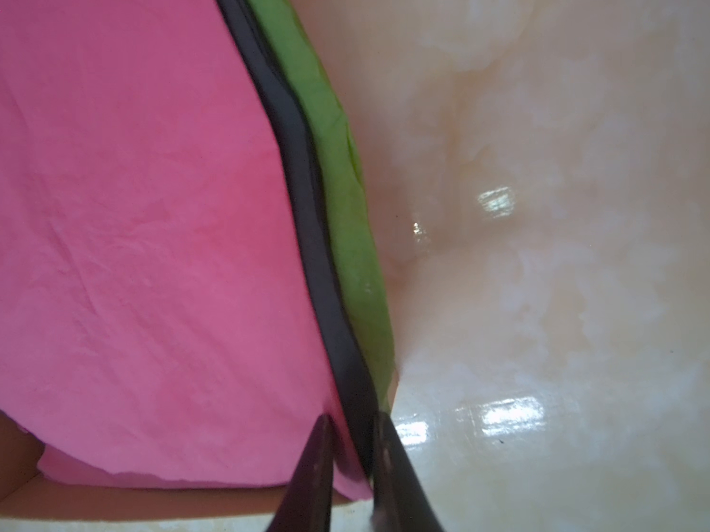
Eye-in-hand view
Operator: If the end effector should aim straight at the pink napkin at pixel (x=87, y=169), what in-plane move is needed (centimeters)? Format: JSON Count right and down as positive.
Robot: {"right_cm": -9.3, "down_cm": -6.2}
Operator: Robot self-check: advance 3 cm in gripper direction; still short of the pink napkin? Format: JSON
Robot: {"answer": true}
